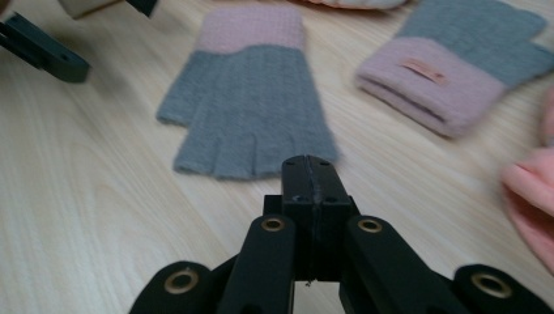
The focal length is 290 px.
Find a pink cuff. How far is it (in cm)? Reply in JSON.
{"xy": [252, 29], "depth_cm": 24.3}
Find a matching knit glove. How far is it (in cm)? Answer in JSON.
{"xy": [450, 72], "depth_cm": 17.9}
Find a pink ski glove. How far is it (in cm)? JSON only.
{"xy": [532, 196], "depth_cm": 11.9}
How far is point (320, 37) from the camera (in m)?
0.234
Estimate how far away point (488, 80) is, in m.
0.184
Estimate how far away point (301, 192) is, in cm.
7.7
